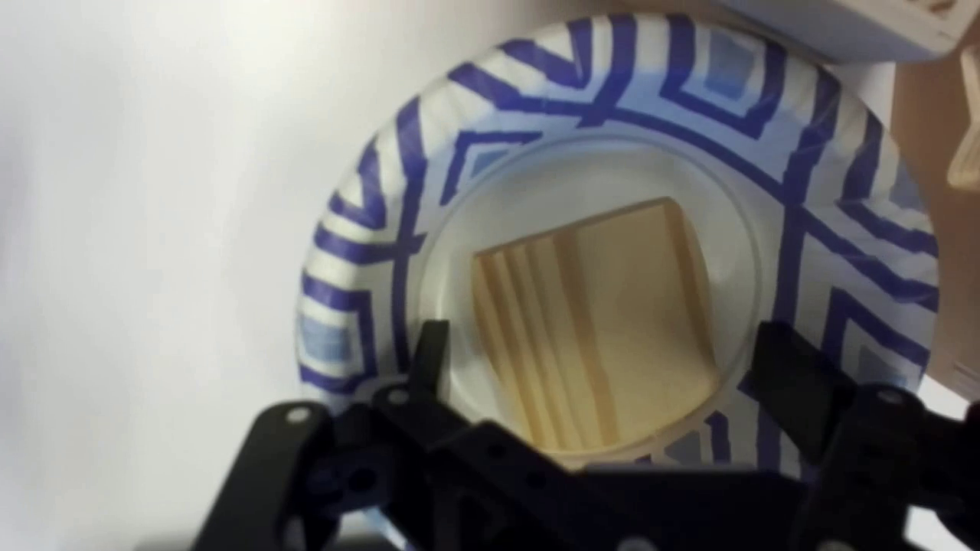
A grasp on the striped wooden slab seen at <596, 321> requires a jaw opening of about 6.3 centimeters.
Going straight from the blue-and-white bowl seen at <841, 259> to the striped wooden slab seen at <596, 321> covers 6.0 centimeters.
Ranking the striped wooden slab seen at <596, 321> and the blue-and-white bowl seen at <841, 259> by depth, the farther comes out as the striped wooden slab.
